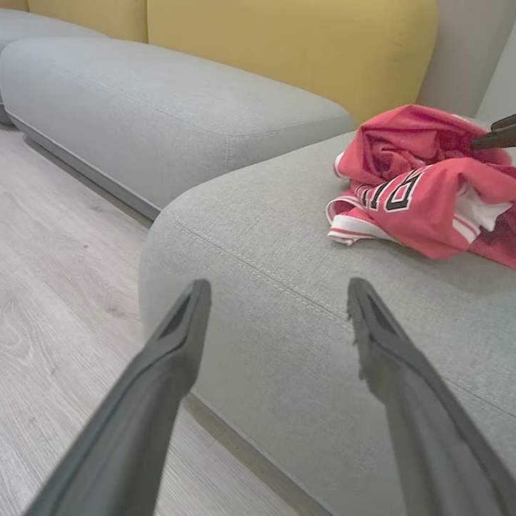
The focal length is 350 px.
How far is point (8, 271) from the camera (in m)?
0.748
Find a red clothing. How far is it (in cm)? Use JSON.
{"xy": [441, 221], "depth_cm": 29.6}
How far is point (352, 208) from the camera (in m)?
0.365
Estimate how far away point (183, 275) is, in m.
0.392
